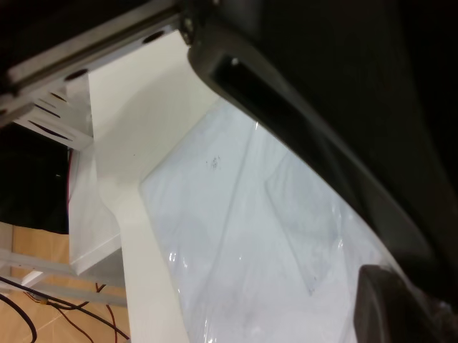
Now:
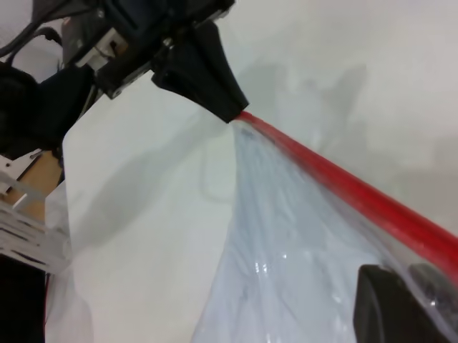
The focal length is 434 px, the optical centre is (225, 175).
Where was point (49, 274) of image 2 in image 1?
[71, 150]
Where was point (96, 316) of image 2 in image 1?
[126, 237]
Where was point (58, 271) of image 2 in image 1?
[81, 147]
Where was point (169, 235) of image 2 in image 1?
[229, 145]
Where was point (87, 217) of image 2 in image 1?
[115, 101]
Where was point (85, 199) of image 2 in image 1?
[112, 75]
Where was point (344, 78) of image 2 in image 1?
out of view
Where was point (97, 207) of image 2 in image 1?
[128, 89]
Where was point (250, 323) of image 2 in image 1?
hidden
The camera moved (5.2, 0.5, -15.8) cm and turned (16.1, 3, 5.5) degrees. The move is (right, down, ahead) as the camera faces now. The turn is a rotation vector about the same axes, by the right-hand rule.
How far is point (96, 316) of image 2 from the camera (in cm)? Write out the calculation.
Match in image 1: (126, 237)
Lens distortion: small
Corrected for the turn = (126, 237) rotated by (-16.1, -3, -5.5) degrees = (105, 384)
Disparity in y = 384 - 316 = 68 px
Pixels from centre = 384 - 175 = 209 px
Depth = (focal length * move down - pixels from centre * move ahead) / disparity = (434 * 0.5 - 209 * (-15.8)) / 68 = (217 - (-3302.2)) / 68 = 3519.2 / 68 = 51.8 cm
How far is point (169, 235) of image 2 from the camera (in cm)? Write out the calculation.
Match in image 1: (229, 145)
Lens distortion: small
Corrected for the turn = (229, 145) rotated by (-16.1, -3, -5.5) degrees = (209, 269)
Disparity in x = 209 - 169 = 40 px
Pixels from centre = 209 - 225 = -16 px
Depth = (focal length * move right - pixels from centre * move ahead) / disparity = (434 * 5.2 - (-16) * (-15.8)) / 40 = (2256.8 - 252.8) / 40 = 2004 / 40 = 50.1 cm
